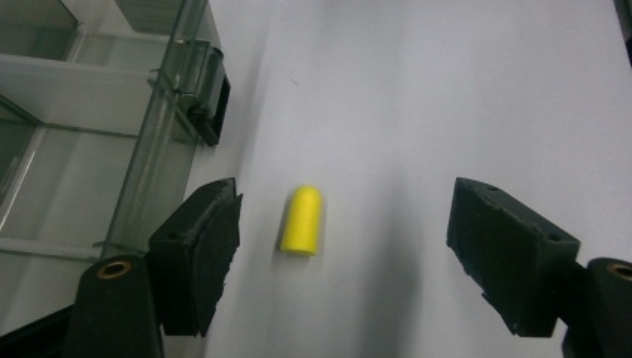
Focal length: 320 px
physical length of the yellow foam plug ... 2.4 centimeters.
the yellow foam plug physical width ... 1.1 centimeters.
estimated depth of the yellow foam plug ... 10.8 centimeters.
